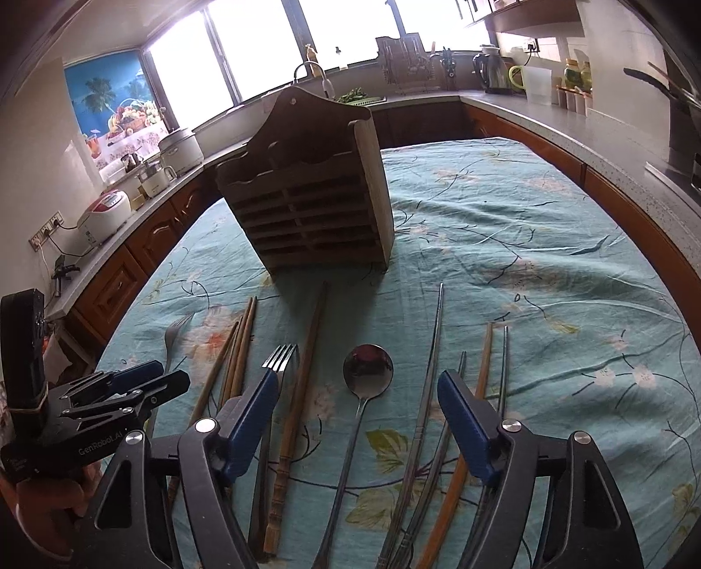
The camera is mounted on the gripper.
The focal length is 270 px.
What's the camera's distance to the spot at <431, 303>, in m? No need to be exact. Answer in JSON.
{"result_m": 0.21}
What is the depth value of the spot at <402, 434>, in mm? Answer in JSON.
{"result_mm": 146}
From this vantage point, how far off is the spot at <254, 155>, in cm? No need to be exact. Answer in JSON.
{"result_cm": 24}
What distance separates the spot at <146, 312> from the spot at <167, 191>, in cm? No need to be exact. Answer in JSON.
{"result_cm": 112}
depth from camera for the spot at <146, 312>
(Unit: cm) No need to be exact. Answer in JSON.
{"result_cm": 33}
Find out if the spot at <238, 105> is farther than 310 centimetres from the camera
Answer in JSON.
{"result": false}
